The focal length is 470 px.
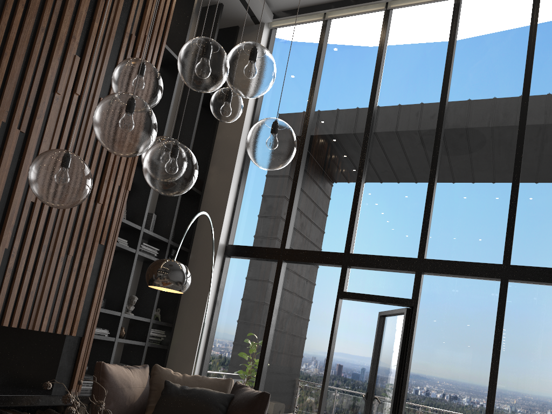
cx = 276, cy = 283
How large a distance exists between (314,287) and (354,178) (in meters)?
1.45

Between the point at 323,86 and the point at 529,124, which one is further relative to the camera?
the point at 323,86

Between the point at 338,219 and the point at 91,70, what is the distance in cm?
313

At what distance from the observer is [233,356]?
6080mm

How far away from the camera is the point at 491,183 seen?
204 inches

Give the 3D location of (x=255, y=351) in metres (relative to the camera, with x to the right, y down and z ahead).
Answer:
(-0.26, 0.85, 5.96)

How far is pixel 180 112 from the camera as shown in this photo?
6362mm

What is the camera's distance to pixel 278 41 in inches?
271

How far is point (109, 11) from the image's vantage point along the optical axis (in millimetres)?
4638

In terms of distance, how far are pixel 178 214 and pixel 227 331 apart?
5.85 feet

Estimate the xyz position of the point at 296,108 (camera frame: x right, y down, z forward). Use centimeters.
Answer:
(28, -241, 649)

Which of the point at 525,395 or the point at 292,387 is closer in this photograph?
the point at 525,395

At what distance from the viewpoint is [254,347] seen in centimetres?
598

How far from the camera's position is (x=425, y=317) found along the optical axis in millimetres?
5169

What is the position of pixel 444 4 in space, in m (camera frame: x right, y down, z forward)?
(2.10, -3.48, 5.87)

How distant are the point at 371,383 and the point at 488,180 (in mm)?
2726

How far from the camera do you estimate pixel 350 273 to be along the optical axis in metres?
5.65

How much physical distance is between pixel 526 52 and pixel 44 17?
16.3ft

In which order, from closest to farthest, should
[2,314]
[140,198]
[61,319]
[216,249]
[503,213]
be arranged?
[2,314] < [61,319] < [503,213] < [140,198] < [216,249]

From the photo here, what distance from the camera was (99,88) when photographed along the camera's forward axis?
4587 mm

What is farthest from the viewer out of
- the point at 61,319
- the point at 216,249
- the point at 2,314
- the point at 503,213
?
the point at 216,249

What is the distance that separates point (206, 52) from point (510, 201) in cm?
428

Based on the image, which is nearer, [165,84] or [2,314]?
[2,314]
